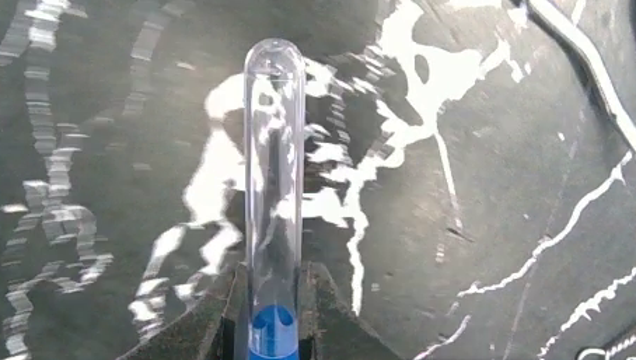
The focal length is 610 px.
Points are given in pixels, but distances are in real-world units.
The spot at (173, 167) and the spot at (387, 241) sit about 6.8 centimeters from each other.
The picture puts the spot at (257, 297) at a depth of 13.7 centimeters.
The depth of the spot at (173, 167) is 17.9 centimeters.
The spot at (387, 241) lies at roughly 18.5 centimeters from the camera.
